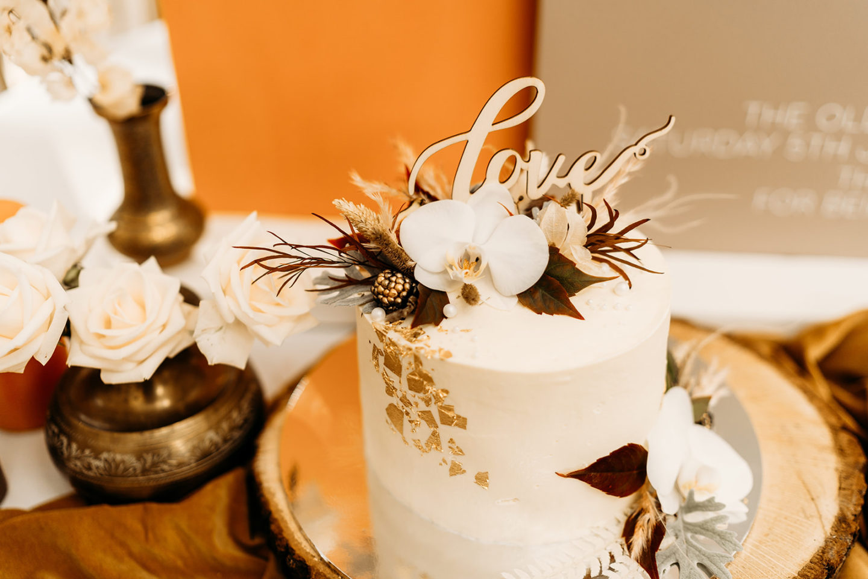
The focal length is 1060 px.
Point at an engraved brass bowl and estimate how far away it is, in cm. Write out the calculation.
Position in the image: (153, 429)
Opposite edges: (49, 448), (262, 408)
Size in the image = √((262 - 49)² + (448 - 408)²) = 217 px
True size ≈ 12.8 cm
Distance from the camera = focal length · true size / size in the image = 1060 · 12.8 / 217 = 62.5 cm
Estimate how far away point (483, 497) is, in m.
0.560
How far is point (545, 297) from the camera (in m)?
0.539
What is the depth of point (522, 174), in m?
0.573
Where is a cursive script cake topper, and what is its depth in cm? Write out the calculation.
Position in the image: (534, 157)
Opposite edges: (425, 149), (647, 154)
Size in the image = √((647 - 425)² + (154 - 149)²) = 222 px
True size ≈ 11.5 cm
Distance from the camera = focal length · true size / size in the image = 1060 · 11.5 / 222 = 54.9 cm
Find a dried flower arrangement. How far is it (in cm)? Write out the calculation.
Position in the image: (461, 249)
Opposite edges: (252, 263), (645, 242)
Size in the image = √((645 - 252)² + (263 - 242)²) = 394 px
True size ≈ 20.2 cm
Distance from the camera = focal length · true size / size in the image = 1060 · 20.2 / 394 = 54.3 cm
